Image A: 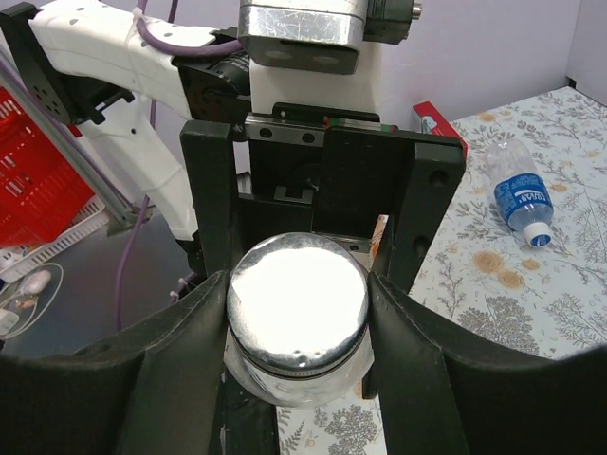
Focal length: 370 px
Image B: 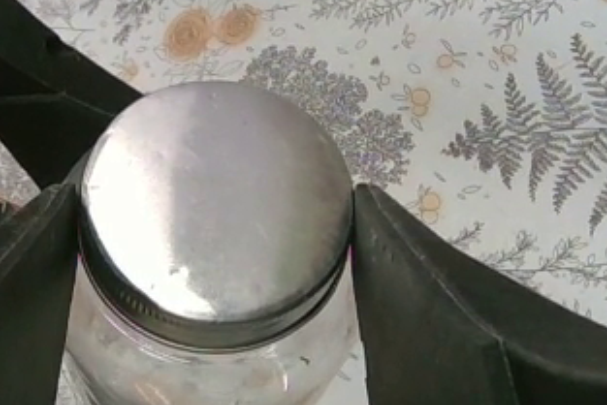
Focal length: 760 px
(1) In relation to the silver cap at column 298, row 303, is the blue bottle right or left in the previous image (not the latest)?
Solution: Right
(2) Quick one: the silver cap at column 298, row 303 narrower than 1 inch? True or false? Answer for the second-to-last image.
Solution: False
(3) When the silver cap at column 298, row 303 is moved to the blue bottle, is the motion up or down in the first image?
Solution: Up
